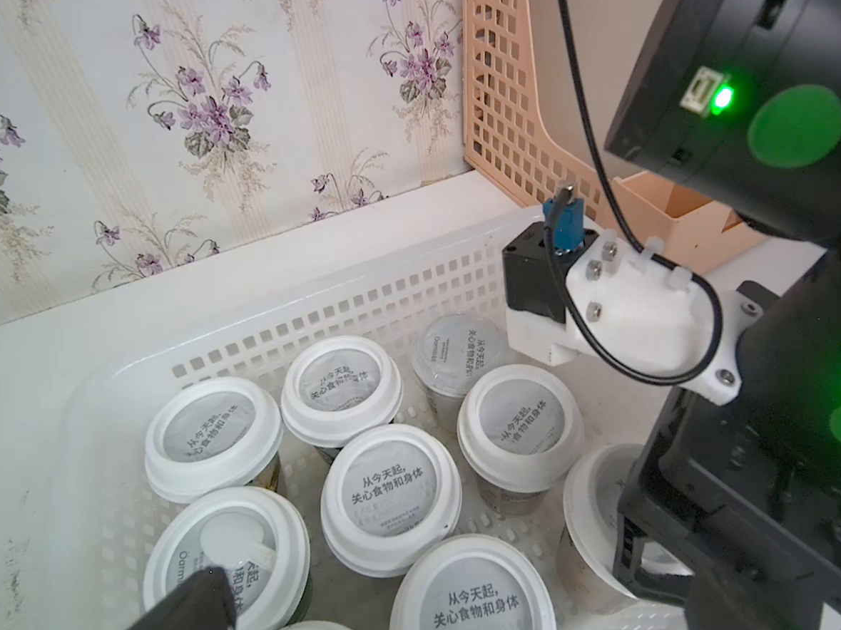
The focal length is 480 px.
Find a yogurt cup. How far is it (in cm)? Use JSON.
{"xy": [393, 487], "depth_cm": 24.5}
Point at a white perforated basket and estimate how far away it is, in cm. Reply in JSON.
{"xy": [459, 285], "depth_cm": 35.5}
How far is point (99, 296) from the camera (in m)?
0.47
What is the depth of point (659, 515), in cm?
16.0
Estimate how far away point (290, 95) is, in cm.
49.8
